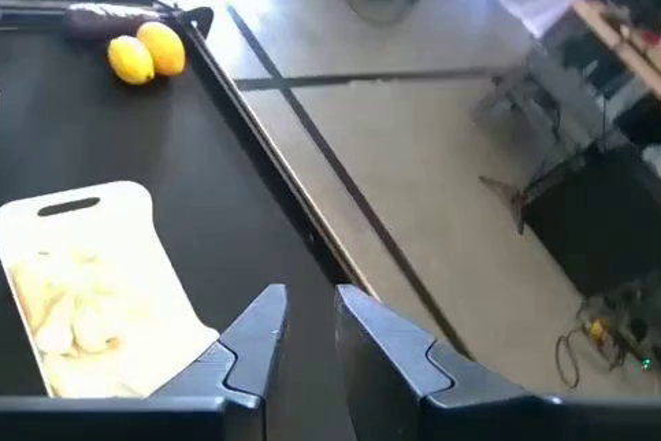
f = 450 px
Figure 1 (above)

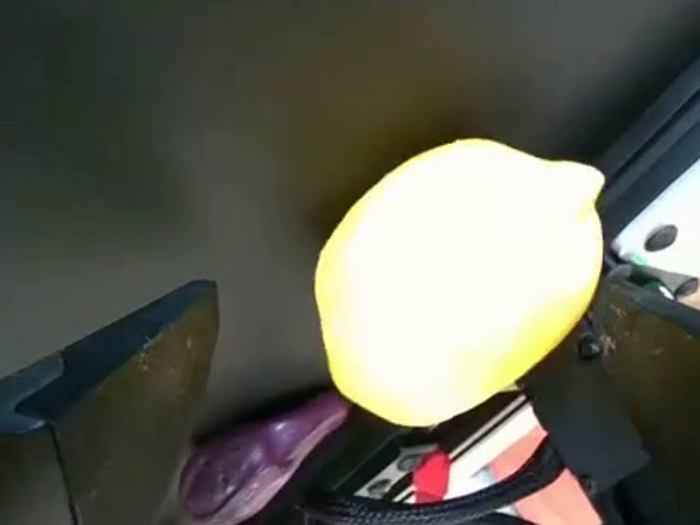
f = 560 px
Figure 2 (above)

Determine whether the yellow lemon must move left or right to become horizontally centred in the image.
left
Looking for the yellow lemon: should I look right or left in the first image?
left
